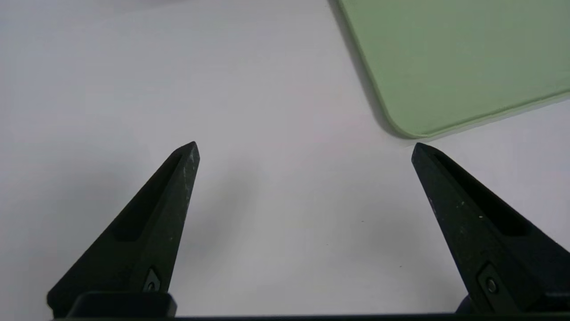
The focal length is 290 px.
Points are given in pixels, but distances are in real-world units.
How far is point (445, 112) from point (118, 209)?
0.33 m

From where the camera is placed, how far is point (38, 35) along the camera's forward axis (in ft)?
0.97

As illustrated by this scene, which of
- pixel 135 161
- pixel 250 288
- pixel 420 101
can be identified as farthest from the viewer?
pixel 420 101

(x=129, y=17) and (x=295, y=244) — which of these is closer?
(x=295, y=244)

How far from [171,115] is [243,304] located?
0.19 metres

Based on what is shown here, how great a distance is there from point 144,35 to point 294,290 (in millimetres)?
297

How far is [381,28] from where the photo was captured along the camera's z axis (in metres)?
0.31

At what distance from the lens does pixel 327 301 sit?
0.25 meters

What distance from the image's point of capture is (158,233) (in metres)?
0.08

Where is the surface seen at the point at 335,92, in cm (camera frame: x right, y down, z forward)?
(5.3, -7.2, 29.6)

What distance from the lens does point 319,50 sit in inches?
12.08

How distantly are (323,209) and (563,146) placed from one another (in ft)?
0.84

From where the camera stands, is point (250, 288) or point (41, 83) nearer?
point (250, 288)

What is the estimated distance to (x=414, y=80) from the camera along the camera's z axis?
0.30m

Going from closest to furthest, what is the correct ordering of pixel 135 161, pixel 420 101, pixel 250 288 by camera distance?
pixel 250 288 → pixel 135 161 → pixel 420 101

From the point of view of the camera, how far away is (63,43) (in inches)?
11.63

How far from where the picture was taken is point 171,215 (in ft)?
0.29

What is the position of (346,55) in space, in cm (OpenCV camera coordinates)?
(6.7, -11.4, 30.7)

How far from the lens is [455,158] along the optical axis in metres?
0.28

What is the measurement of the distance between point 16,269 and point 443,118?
41.5cm

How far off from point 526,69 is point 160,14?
1.323ft

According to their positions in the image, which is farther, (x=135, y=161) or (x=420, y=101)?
(x=420, y=101)

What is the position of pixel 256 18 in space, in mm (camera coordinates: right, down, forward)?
(-31, -158, 314)
